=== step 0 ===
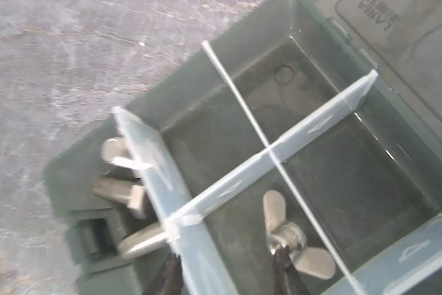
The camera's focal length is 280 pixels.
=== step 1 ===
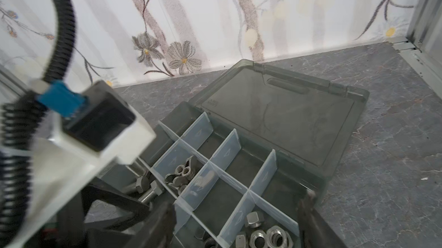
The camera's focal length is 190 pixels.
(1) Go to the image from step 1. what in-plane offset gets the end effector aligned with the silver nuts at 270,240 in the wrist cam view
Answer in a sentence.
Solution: To point right at the silver nuts at 270,240, I need to shift 4.9 cm right and 15.4 cm down.
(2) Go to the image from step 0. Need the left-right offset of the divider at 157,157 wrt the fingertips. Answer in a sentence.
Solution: With respect to the gripper tips, the lateral displacement of the divider at 157,157 is 4.2 cm left.
